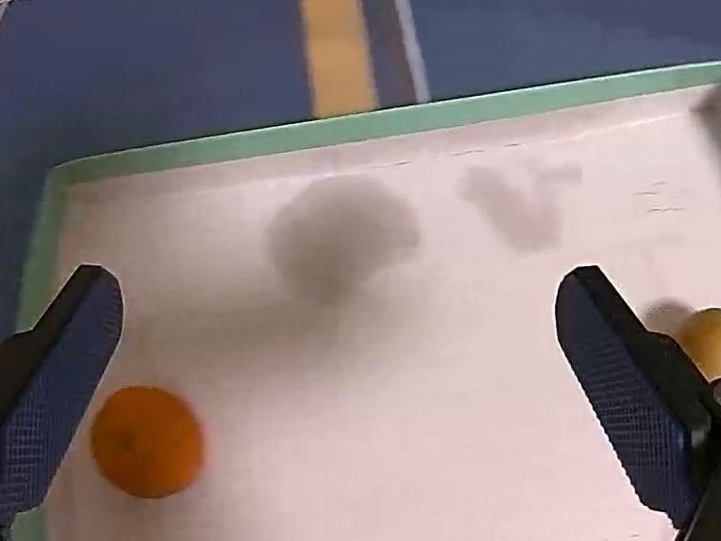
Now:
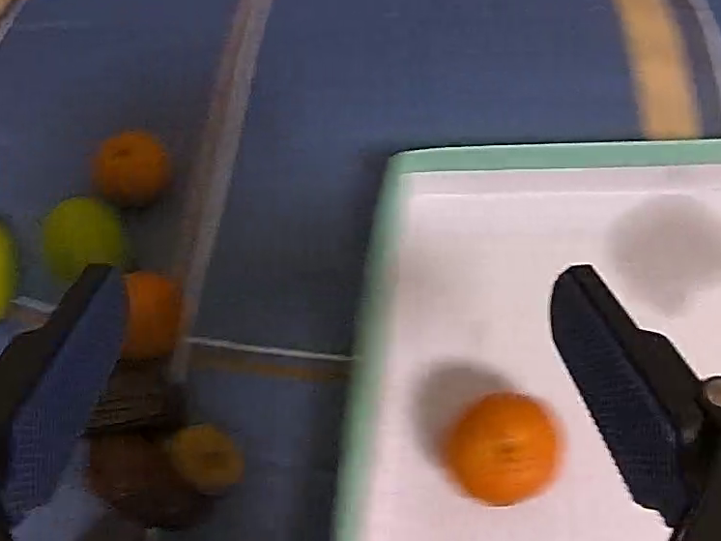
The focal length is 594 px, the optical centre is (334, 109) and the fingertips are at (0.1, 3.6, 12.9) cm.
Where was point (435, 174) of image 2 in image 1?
[91, 184]
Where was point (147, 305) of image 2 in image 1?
out of view
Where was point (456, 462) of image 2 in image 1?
[99, 456]
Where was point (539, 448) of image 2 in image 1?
[176, 441]
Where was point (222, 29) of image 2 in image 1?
out of view
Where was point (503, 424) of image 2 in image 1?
[125, 418]
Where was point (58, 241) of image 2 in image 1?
out of view
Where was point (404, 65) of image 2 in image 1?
[94, 81]
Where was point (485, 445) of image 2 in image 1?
[112, 439]
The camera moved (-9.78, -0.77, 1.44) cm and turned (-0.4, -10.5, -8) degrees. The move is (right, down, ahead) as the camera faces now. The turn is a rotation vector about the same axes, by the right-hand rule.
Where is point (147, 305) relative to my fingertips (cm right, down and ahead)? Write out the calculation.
Same point in image 1: out of view, so can't triangulate
Estimated depth ≈ 20.9 cm
Right of the camera ≈ -7.1 cm
Down from the camera ≈ 7.4 cm
From the fingertips = (right, down, depth) - fingertips = (-7.1, 7.4, 20.9) - (0.1, 3.6, 12.9) = (-7.2, 3.8, 8.0) cm
Between the fingers? no
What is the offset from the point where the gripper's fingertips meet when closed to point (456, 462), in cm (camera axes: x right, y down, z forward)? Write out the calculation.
Same point in image 1: (99, 456)
Lens distortion: too large to triangulate
Estimated depth ≈ 15.7 cm
Right of the camera ≈ 3.8 cm
Down from the camera ≈ 10.8 cm
From the fingertips = (right, down, depth) - fingertips = (3.8, 10.8, 15.7) - (0.1, 3.6, 12.9) = (3.7, 7.2, 2.8) cm
Between the fingers? no
